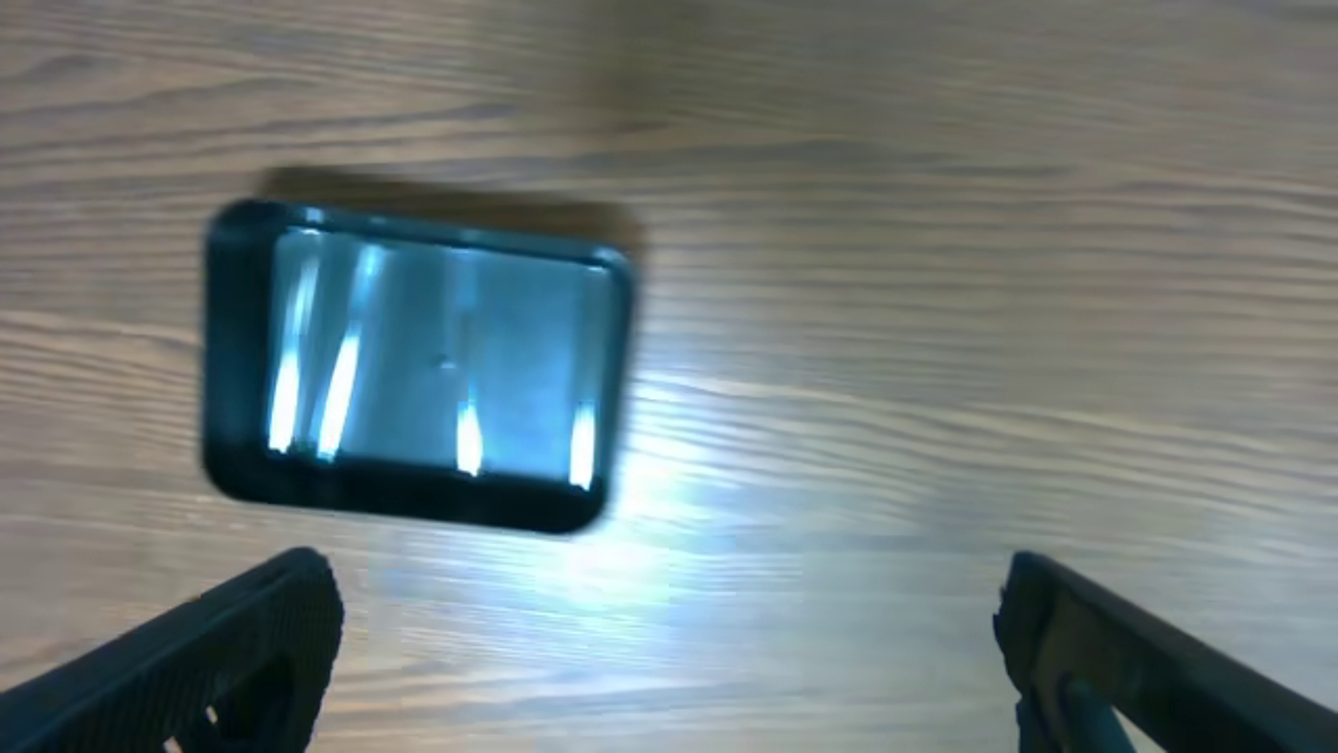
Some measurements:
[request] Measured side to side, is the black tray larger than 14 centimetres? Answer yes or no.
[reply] yes
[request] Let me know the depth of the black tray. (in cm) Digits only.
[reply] 30.9
